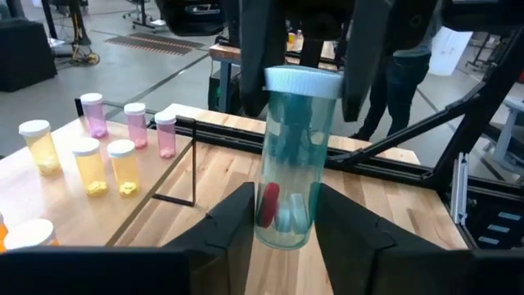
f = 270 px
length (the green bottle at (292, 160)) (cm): 6.7
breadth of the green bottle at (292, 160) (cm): 2.3
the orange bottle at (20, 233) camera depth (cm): 17.8
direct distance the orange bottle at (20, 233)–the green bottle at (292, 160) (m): 0.202
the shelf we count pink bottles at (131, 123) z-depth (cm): 35.9
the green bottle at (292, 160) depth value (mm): 93
